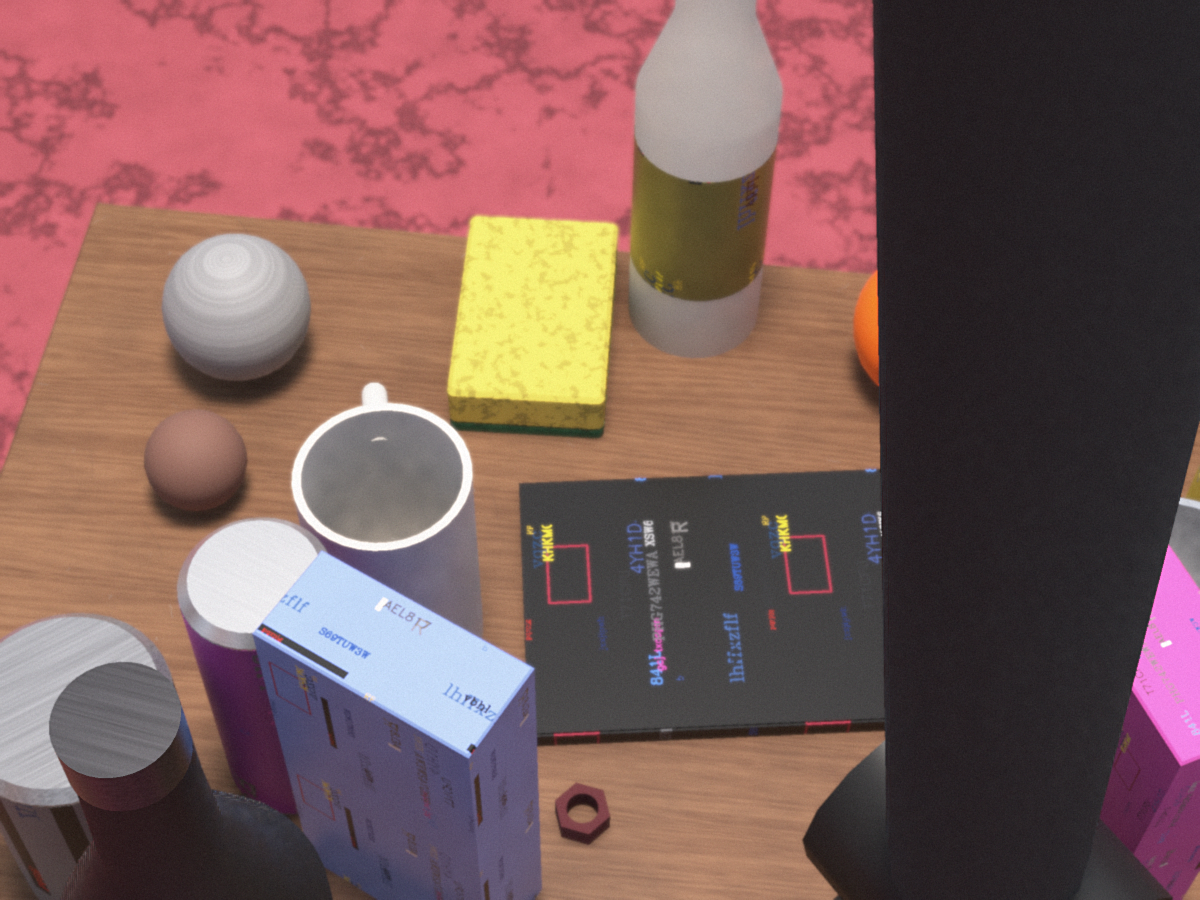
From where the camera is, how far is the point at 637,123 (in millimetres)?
814

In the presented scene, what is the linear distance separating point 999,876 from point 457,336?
0.423 meters

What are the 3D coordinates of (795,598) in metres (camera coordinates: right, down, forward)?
(0.080, 0.061, 0.818)

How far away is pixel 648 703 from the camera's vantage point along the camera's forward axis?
0.789 meters

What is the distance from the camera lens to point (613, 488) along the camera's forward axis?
2.787 ft

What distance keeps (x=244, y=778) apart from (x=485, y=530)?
157 millimetres

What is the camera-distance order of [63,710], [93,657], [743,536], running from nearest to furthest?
1. [63,710]
2. [93,657]
3. [743,536]

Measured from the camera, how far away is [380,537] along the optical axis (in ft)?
2.673

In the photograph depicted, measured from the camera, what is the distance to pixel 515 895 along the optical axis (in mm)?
721

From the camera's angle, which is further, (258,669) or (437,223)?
(437,223)

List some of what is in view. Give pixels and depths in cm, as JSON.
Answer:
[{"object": "book", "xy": [704, 606], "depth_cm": 81.5}]

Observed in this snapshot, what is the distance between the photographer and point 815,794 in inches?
30.57

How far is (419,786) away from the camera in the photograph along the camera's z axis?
637 mm

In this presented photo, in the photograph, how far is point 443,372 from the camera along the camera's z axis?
0.897m

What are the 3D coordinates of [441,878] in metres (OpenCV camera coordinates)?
(-0.055, 0.149, 0.690)

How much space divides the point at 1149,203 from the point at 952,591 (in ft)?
0.428

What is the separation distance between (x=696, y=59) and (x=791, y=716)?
0.853 ft

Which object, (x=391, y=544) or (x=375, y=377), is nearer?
(x=391, y=544)
